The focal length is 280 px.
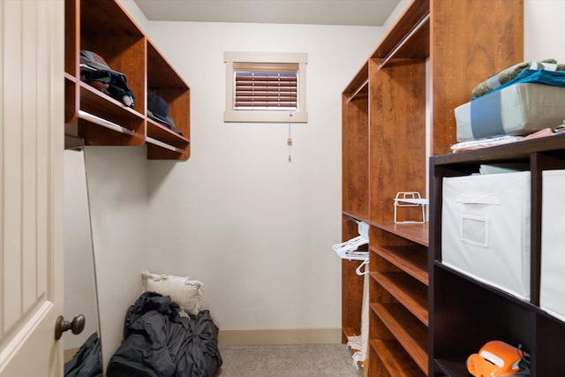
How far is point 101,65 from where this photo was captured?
1.17m

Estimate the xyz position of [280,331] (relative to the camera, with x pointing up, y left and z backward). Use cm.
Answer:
(-127, 2, -252)

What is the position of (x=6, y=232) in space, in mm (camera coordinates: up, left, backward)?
(-83, 517, -533)

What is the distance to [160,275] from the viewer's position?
239cm

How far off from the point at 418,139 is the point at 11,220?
6.04ft

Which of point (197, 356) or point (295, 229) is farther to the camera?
point (295, 229)

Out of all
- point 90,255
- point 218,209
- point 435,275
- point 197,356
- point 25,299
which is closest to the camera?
point 25,299

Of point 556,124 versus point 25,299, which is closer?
point 25,299

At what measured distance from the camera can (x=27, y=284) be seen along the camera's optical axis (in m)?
0.62

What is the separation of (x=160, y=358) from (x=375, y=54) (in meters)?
2.25

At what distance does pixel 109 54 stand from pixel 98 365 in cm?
169

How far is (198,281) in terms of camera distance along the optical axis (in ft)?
7.89

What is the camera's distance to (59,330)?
30.6 inches

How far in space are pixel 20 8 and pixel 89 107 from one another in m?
0.82

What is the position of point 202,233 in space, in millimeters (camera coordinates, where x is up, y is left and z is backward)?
(-398, 706, -2514)

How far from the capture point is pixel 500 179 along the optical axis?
28.8 inches

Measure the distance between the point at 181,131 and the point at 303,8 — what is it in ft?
4.56

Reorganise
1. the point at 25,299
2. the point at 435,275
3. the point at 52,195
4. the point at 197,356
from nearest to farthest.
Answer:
1. the point at 25,299
2. the point at 52,195
3. the point at 435,275
4. the point at 197,356

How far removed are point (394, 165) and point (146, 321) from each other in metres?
1.93

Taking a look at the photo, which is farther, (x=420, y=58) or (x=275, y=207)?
(x=275, y=207)

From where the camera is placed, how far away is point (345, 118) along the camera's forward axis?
2504 millimetres

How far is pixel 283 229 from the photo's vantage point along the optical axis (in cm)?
254

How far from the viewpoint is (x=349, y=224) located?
2.49m
